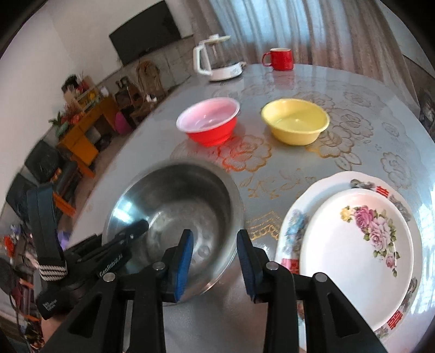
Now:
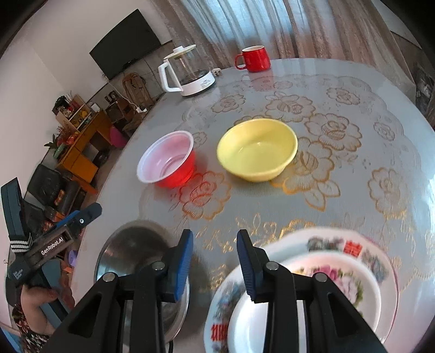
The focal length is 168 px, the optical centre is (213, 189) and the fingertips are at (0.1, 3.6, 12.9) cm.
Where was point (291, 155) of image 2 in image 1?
[325, 125]
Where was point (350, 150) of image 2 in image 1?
[365, 136]
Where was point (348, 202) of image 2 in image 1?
[368, 170]
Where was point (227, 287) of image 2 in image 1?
[293, 217]
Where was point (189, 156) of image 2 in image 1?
[235, 116]
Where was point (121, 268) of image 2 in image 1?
[143, 211]
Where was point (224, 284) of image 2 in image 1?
[290, 213]
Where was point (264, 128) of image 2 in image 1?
[298, 107]
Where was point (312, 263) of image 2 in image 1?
[355, 202]
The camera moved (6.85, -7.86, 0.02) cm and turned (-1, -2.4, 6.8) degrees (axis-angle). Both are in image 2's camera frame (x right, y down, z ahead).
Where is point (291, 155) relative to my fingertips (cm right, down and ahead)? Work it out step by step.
In image 1: (325, 125)
Lens distortion: too large to triangulate
Estimated depth ≈ 18.7 cm
Right of the camera ≈ 9.6 cm
Down from the camera ≈ -4.2 cm
Offset = (right, down, depth) - fingertips = (9.6, -4.2, 18.7) - (0.1, 3.6, 12.9) = (9.5, -7.8, 5.8) cm
Between the fingers? no
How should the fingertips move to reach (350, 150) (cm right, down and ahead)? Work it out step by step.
In image 1: (365, 136)
Lens distortion: too large to triangulate
Estimated depth ≈ 19.6 cm
Right of the camera ≈ 21.9 cm
Down from the camera ≈ -6.2 cm
Offset = (right, down, depth) - fingertips = (21.9, -6.2, 19.6) - (0.1, 3.6, 12.9) = (21.8, -9.8, 6.7) cm
Between the fingers? no
